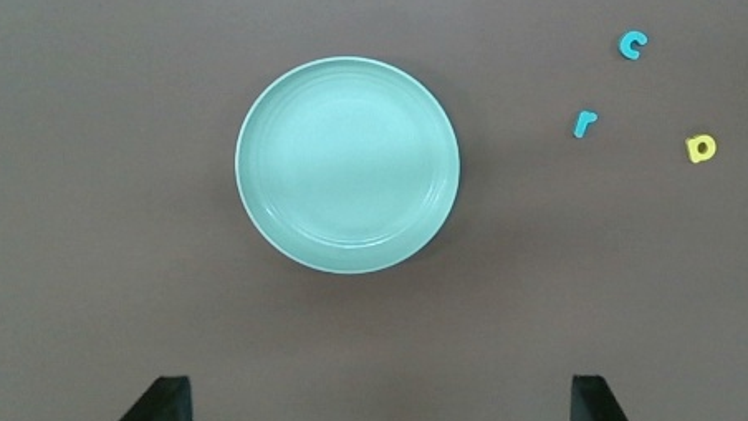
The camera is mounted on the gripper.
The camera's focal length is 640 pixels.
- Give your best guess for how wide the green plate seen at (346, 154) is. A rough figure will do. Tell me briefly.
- The estimated width of the green plate seen at (346, 154) is 20 cm.
